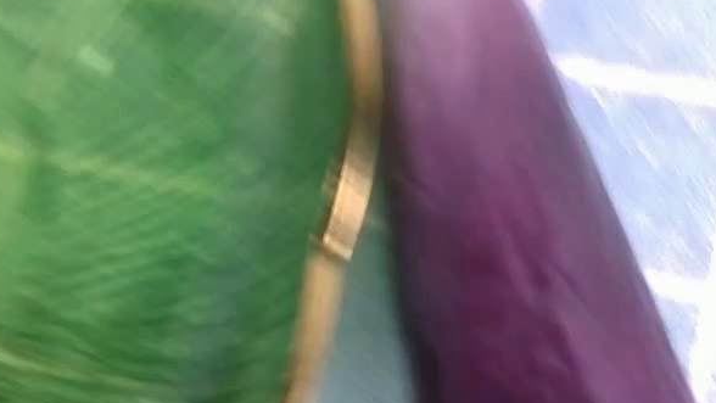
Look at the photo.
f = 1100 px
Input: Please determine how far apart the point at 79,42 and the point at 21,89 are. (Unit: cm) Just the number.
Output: 1.5
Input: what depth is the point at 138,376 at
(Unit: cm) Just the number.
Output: 20.0
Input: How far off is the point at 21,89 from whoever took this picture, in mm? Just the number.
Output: 226
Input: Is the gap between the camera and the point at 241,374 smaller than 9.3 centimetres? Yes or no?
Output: no
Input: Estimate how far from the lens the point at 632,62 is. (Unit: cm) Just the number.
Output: 20.7
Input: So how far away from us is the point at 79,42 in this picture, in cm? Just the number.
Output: 22.6
